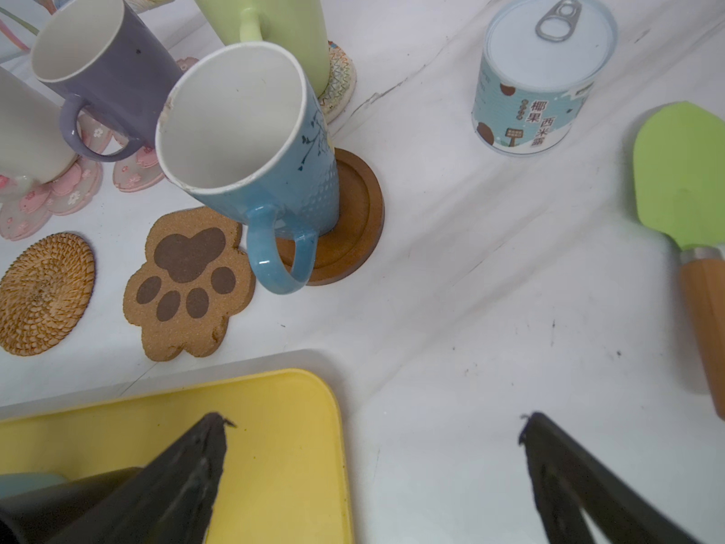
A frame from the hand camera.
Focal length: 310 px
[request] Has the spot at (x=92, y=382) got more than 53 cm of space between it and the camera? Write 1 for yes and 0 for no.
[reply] 0
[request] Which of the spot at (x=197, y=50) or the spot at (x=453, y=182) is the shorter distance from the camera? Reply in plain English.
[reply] Of the spot at (x=197, y=50) and the spot at (x=453, y=182), nearest the camera position is the spot at (x=453, y=182).
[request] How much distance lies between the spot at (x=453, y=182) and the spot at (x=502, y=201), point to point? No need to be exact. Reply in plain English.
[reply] The Euclidean distance from the spot at (x=453, y=182) to the spot at (x=502, y=201) measures 4 cm.
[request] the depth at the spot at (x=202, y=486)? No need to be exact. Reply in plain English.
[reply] In camera coordinates, the spot at (x=202, y=486) has a depth of 9 cm.
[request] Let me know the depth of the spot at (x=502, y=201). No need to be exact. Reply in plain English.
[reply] The spot at (x=502, y=201) has a depth from the camera of 22 cm.
